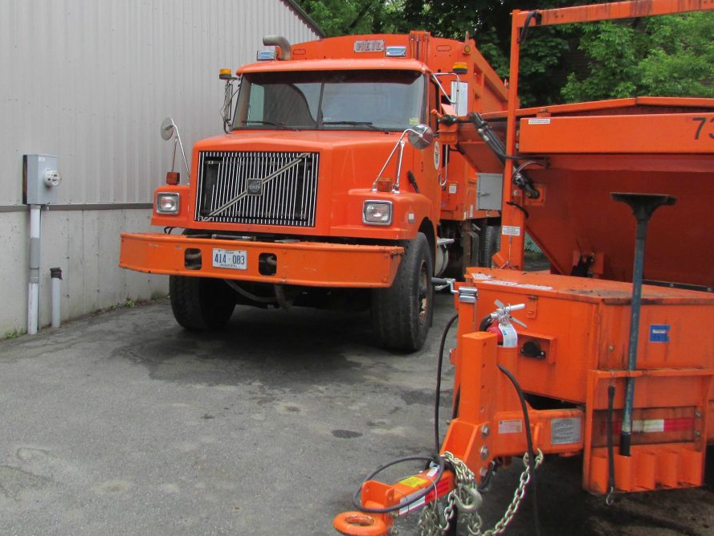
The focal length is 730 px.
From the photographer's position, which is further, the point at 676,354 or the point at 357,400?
the point at 357,400

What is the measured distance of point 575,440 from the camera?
125 inches

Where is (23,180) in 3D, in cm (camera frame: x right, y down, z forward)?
(-324, -85, 717)

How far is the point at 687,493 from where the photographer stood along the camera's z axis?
4086mm

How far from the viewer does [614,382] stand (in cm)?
313

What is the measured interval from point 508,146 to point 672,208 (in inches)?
41.8

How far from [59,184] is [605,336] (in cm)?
626

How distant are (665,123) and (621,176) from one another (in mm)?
583

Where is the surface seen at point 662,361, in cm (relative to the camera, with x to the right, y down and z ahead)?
(136, 42, 323)

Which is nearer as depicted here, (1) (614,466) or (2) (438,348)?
(1) (614,466)

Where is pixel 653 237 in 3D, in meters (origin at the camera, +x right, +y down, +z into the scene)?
(1.91, -0.20, 4.66)

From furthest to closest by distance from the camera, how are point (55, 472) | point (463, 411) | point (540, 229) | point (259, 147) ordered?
1. point (259, 147)
2. point (540, 229)
3. point (55, 472)
4. point (463, 411)

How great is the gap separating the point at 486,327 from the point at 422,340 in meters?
3.82

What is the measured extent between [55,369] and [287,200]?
92.5 inches

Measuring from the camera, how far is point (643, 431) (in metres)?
3.22

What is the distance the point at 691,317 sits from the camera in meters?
3.27

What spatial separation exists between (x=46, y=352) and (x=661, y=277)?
5.17 m

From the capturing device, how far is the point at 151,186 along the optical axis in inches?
371

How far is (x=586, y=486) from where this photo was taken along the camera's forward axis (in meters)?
3.15

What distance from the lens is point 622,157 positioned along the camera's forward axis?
400 centimetres

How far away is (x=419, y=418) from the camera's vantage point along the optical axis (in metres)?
5.13

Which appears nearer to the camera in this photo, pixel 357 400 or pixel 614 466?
pixel 614 466

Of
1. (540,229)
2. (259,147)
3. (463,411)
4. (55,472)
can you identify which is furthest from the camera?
(259,147)
